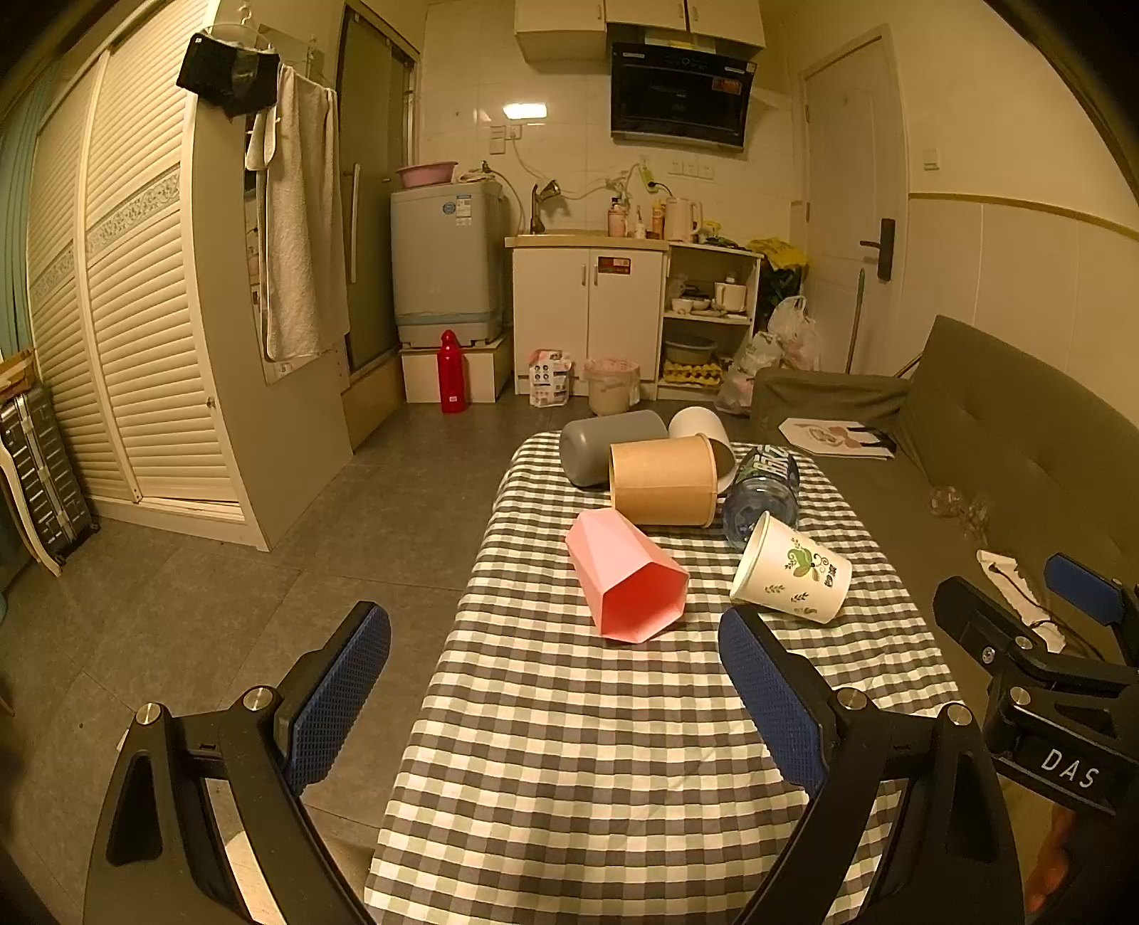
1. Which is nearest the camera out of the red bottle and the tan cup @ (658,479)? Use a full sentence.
Comparing the red bottle and the tan cup @ (658,479), the smaller distance from the camera belongs to the tan cup.
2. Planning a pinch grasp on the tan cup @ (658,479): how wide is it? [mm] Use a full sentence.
The real-world width of the tan cup @ (658,479) is close to 91mm.
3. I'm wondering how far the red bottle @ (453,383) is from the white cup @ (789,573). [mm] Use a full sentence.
In the real scene, the white cup @ (789,573) and the red bottle @ (453,383) are separated by 1866mm, point to point.
